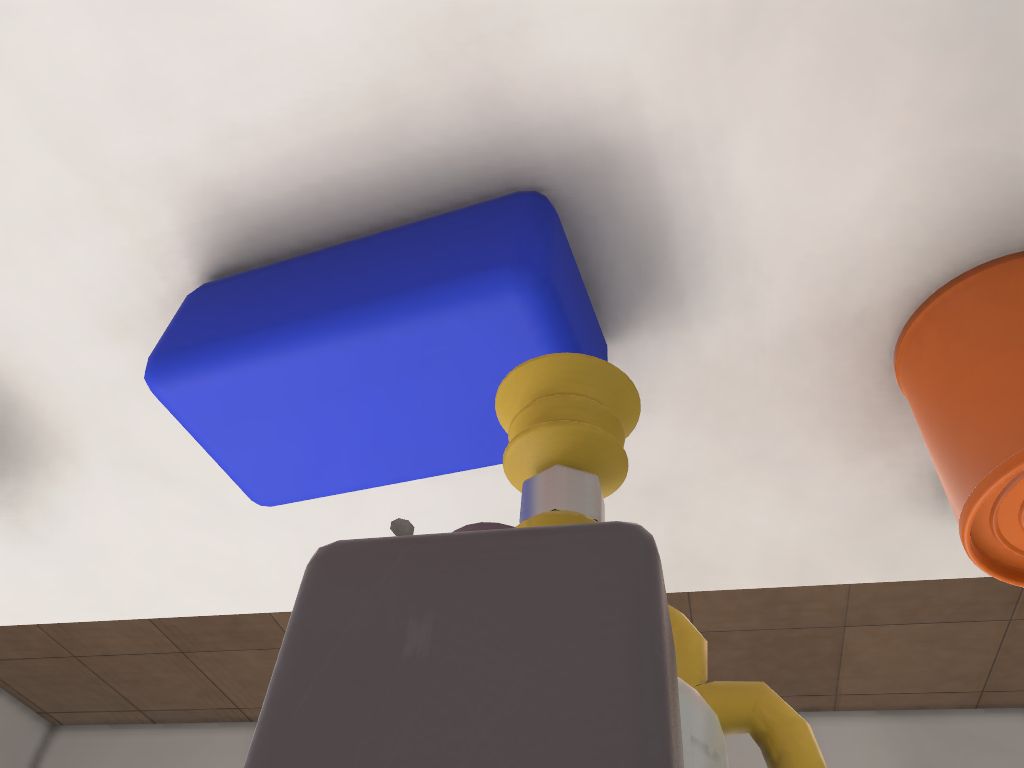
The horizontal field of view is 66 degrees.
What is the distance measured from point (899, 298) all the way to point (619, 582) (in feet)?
0.592

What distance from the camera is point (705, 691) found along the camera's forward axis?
0.092 meters

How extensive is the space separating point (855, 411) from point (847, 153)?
0.288 feet

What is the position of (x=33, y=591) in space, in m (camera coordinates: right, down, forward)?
(-0.217, 0.094, 0.356)

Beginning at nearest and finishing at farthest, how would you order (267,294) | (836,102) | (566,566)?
(566,566) < (836,102) < (267,294)

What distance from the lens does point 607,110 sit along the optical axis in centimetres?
18.0

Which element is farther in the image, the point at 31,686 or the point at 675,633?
the point at 31,686

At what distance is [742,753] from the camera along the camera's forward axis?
7.114 feet

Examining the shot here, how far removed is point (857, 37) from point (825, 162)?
29 mm

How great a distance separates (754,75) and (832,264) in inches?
2.24

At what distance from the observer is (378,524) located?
29.9 cm

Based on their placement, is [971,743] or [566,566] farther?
[971,743]

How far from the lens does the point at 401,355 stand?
0.181 m

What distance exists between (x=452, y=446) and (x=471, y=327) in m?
0.040

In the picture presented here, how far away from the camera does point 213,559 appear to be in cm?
32.6

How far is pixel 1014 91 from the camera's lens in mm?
170

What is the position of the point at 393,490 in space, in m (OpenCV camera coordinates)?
(-0.043, 0.039, 0.284)

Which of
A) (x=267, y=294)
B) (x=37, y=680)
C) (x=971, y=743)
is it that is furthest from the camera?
(x=37, y=680)

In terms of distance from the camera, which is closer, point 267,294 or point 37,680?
point 267,294

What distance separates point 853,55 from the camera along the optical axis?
168mm

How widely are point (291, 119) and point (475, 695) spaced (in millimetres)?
165

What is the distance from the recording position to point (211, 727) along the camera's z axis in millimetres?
2583

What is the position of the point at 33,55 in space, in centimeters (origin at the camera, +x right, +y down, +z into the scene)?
(-11.1, -7.6, 18.2)
